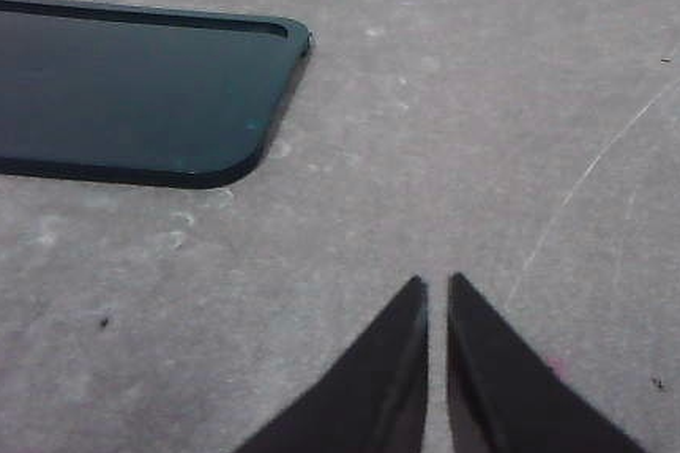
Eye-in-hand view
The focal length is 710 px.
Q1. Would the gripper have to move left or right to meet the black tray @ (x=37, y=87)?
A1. left

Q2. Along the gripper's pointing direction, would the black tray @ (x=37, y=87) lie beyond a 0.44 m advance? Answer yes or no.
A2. No.

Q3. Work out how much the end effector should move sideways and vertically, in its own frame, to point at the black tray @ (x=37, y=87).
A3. 0.205 m to the left, 0.042 m down.

